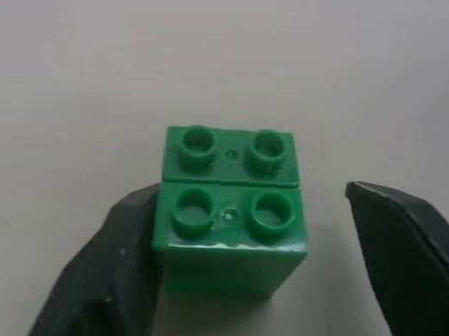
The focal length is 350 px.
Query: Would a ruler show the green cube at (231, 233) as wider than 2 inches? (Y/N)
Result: N
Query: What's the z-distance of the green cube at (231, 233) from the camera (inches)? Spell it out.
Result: three inches
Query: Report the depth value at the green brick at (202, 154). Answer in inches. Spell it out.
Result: three inches
